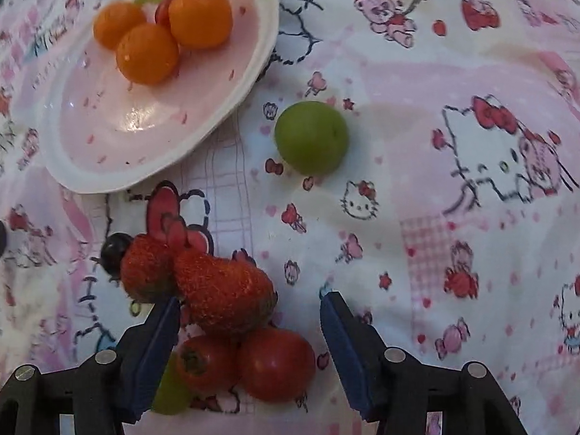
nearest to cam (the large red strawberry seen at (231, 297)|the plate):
the large red strawberry
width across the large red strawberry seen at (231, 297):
4.2 cm
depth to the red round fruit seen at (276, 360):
10.1 cm
